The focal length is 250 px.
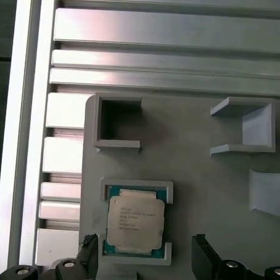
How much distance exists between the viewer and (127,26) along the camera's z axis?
0.225 m

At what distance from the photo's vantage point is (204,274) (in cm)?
11.5

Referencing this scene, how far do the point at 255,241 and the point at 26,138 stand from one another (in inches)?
8.51

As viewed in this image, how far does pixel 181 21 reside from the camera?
8.91 inches

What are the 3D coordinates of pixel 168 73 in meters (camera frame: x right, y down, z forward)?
(0.025, -0.060, 0.222)

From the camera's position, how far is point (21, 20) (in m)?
0.222

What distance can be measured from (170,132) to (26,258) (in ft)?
0.541

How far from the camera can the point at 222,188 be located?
8.15 inches

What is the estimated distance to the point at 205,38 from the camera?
225 mm

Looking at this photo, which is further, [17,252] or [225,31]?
[225,31]

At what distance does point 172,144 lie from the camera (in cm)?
20.9

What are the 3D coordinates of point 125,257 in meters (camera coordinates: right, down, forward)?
(-0.011, 0.091, 0.187)

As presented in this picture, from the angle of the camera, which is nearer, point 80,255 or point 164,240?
point 80,255

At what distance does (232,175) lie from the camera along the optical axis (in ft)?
0.683

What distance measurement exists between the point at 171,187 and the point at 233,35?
0.149 m

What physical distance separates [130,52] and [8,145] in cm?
13.8

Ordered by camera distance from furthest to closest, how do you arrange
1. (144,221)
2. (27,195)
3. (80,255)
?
(27,195), (144,221), (80,255)
